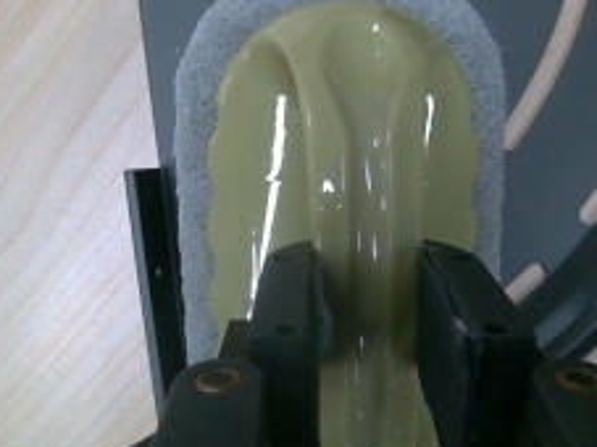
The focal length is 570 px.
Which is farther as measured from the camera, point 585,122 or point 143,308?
point 585,122

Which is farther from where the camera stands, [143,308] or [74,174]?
[74,174]

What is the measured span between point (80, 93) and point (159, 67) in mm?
28

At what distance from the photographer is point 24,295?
205 mm

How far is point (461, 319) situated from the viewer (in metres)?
0.079

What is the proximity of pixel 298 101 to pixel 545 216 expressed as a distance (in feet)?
0.431

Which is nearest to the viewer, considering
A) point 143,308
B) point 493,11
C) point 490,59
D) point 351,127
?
point 351,127

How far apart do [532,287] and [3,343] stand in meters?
0.193

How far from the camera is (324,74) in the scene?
10.0 centimetres

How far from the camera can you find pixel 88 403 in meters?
0.210

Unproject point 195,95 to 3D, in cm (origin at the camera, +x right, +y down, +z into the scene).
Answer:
(-2.2, -2.8, 12.7)

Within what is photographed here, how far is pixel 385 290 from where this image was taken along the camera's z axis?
101 millimetres

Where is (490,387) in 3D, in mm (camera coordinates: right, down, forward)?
(26, 22, 75)

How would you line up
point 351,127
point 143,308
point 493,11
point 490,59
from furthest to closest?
point 493,11 > point 143,308 > point 490,59 > point 351,127

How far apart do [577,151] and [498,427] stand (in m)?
0.149

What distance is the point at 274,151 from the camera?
10.9cm

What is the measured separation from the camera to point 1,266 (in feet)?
0.668

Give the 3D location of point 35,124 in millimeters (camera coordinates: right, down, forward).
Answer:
(-89, -33, 197)

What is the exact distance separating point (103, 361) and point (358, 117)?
152mm

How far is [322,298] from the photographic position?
0.100m

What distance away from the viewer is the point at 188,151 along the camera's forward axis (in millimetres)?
130

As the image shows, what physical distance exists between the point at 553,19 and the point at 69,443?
22.9 centimetres

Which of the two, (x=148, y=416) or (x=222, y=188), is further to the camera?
(x=148, y=416)
